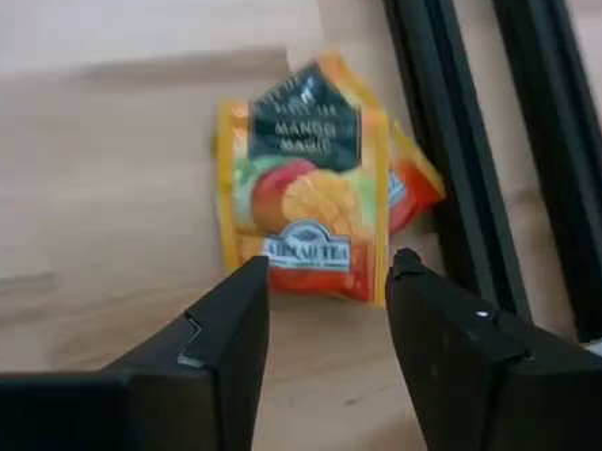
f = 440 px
**Tell me the distance between the camera and the mango tea packet.**
17.6 centimeters.

**What's the grasp width for the mango tea packet?**
6.9 centimeters.

